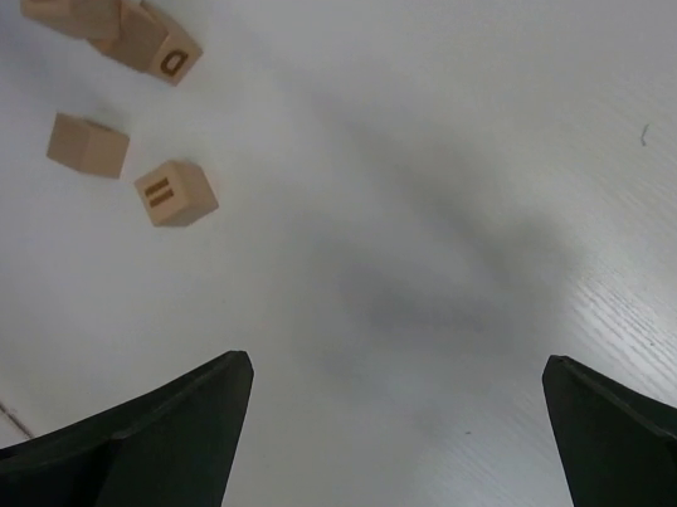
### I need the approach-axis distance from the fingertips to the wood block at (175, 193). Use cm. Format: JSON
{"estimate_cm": 15.8}

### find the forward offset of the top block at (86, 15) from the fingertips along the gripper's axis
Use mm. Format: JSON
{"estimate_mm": 183}

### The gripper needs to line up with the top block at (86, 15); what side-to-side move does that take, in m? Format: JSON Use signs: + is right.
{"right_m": -0.150}

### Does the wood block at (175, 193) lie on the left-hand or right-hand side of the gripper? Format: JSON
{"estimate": "left"}

